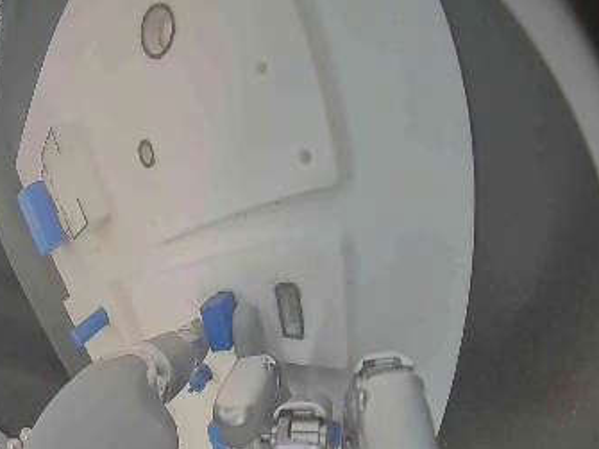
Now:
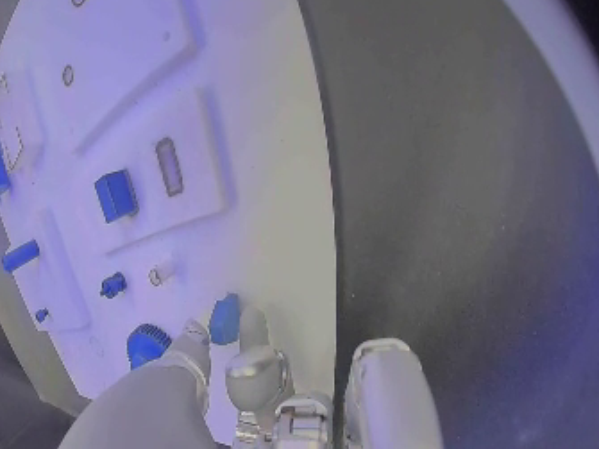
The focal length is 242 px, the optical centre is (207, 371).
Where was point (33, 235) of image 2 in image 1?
[100, 302]
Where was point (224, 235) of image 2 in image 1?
[340, 381]
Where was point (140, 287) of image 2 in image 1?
[232, 386]
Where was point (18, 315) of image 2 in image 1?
[75, 349]
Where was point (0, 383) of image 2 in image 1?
[49, 393]
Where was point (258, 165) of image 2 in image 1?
[391, 336]
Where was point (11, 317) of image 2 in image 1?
[66, 347]
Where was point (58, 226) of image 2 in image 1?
[131, 301]
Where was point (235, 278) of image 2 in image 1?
[343, 415]
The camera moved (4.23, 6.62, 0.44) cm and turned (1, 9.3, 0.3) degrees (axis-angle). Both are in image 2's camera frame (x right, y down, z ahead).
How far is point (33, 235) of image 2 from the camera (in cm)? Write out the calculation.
In image 1: (100, 302)
Lens distortion: too large to triangulate
Depth by eye ≈ 20.3 cm
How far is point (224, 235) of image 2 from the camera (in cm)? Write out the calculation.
In image 1: (340, 381)
Lens distortion: too large to triangulate
Depth by eye ≈ 12.5 cm
